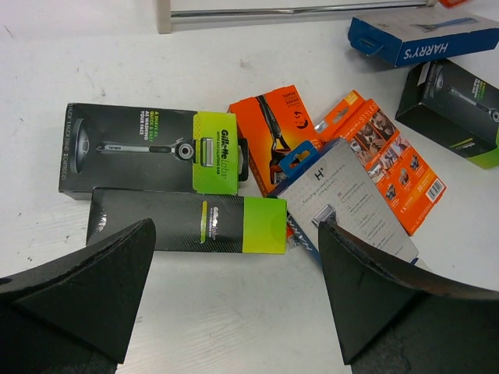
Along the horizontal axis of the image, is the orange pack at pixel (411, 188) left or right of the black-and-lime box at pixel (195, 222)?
Right.
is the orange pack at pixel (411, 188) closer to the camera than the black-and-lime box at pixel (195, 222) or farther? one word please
Farther.
